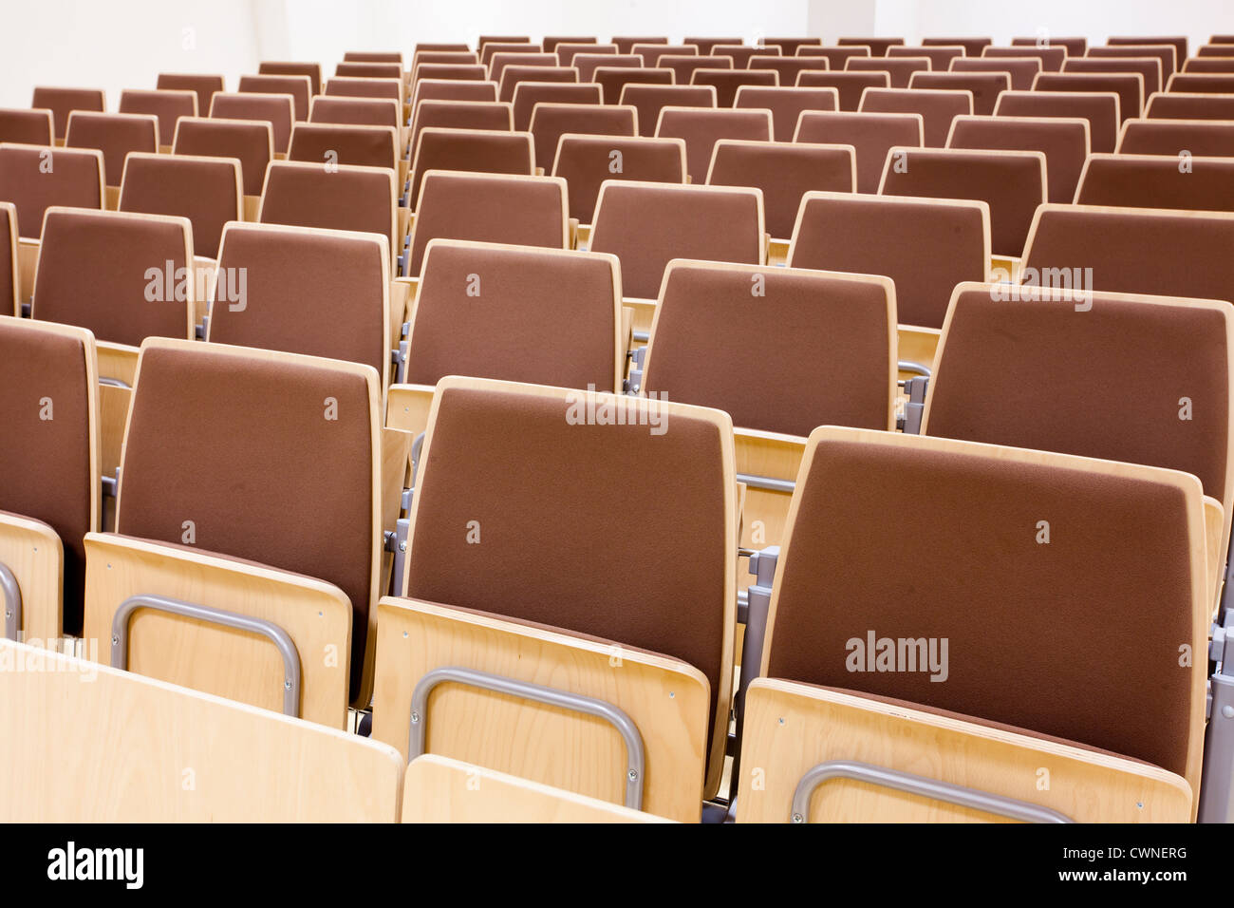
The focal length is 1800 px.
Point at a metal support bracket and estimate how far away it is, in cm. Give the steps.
Pixel: (920, 789)
Edges: (801, 777), (1070, 820)
Apparent size = sqrt((1070 - 801)^2 + (820 - 777)^2) = 272 px
True size: about 26.0 cm
Depth = focal length * true size / apparent size = 1800 * 26.0 / 272 = 172.1 cm
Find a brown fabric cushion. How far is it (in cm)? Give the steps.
Pixel: (998, 591)
Edges: (794, 531), (1189, 639)
Apparent size = sqrt((1189 - 794)^2 + (639 - 531)^2) = 409 px
True size: about 42.0 cm
Depth = focal length * true size / apparent size = 1800 * 42.0 / 409 = 184.8 cm
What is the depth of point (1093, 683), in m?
1.81
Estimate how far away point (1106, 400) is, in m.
2.31
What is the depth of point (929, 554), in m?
1.87
